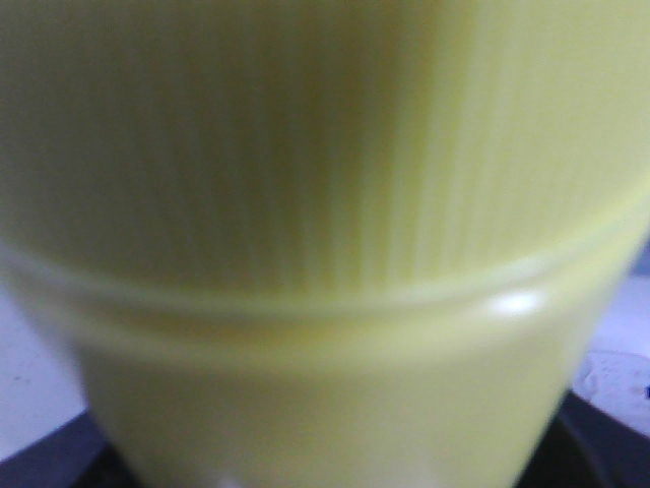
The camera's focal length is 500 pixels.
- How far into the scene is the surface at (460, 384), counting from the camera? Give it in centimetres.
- About 10.6 cm.
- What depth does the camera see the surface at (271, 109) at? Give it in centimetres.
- It's 6.4 cm away.
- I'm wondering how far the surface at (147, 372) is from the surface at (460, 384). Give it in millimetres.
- Around 64 mm, point to point.
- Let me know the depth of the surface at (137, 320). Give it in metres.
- Somewhere near 0.105 m.
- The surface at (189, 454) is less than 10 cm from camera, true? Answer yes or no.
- Yes.
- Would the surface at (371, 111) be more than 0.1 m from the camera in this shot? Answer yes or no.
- No.
